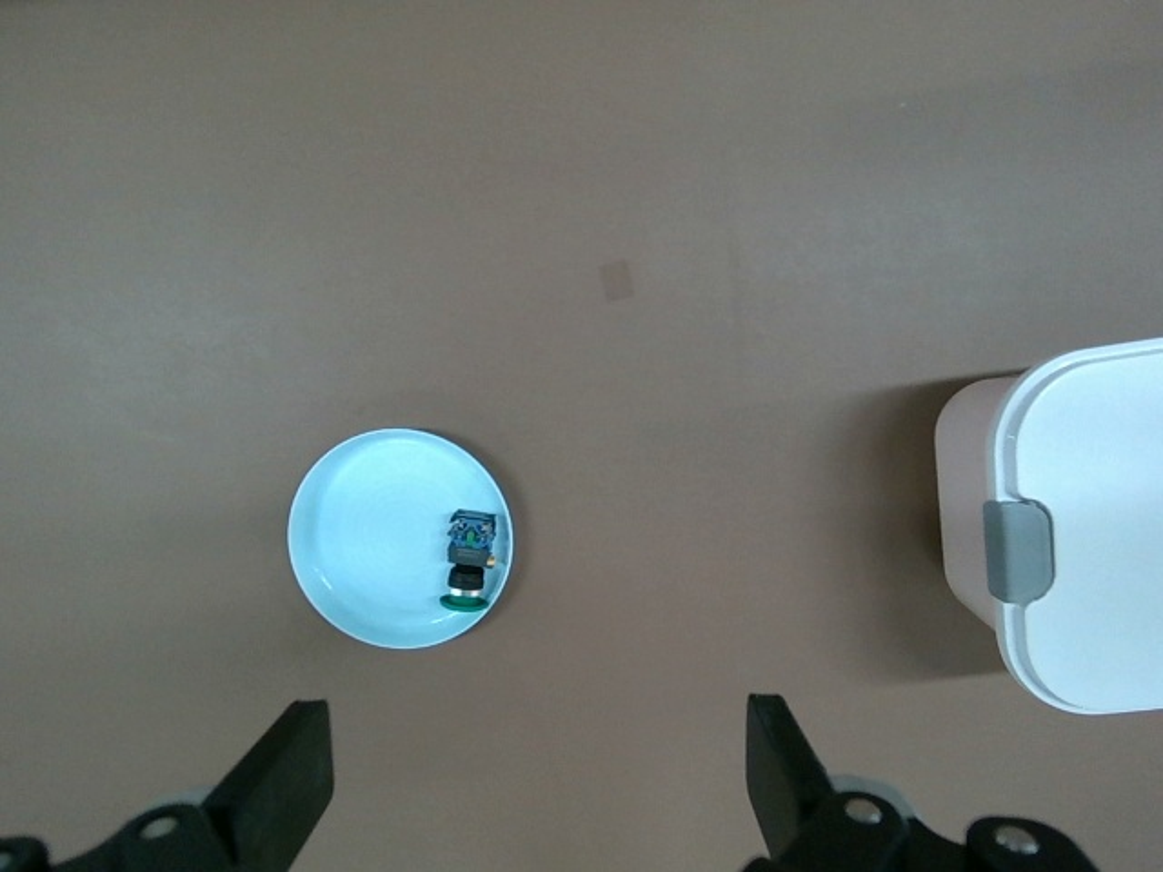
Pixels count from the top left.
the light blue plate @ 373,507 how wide 0.185m
